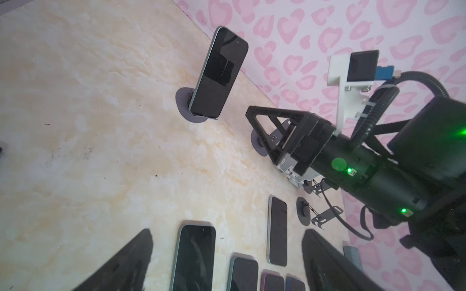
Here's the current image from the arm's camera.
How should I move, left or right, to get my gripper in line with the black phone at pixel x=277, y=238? right
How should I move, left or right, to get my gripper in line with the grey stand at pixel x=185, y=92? left
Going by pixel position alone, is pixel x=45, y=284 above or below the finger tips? below
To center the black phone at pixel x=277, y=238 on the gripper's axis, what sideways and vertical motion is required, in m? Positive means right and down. [0.126, 0.294]
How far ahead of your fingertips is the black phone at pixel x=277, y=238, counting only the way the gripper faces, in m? 0.205
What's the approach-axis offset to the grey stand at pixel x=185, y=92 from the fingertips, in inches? 12.4
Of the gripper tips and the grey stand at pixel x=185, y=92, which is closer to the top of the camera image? the grey stand at pixel x=185, y=92
